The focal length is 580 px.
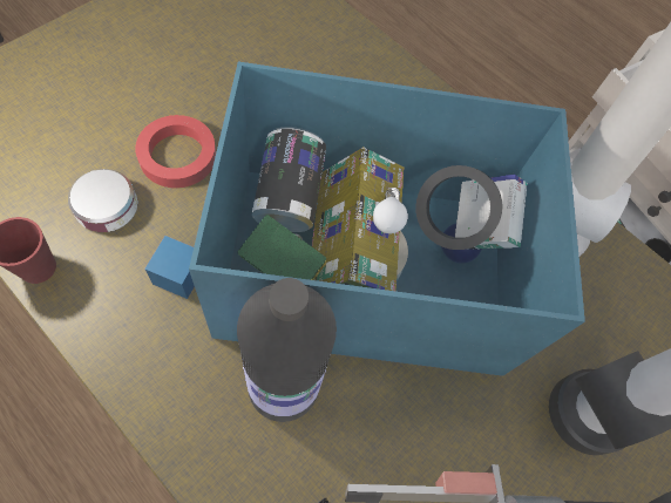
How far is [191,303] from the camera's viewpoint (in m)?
0.75

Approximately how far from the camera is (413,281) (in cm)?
79.3

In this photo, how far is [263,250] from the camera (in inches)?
25.39

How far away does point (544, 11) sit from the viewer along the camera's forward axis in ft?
6.86

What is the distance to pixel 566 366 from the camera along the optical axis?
76.4 centimetres

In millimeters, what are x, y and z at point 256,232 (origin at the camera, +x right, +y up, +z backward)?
(-89, 21, -648)

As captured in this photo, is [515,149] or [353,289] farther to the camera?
[515,149]

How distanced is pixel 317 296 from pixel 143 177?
1.431 feet

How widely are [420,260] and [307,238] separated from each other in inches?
6.34

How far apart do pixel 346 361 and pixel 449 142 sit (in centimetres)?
31.0

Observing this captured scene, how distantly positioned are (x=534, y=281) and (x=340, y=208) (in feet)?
0.80

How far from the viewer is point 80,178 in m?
0.78

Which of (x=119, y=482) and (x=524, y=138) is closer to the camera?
(x=524, y=138)

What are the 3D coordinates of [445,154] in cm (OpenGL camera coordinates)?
(14.4, 12.8, -75.8)

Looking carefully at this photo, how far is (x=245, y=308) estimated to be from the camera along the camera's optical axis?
503 millimetres

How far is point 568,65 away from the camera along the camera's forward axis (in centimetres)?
198.5

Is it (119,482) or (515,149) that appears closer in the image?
(515,149)

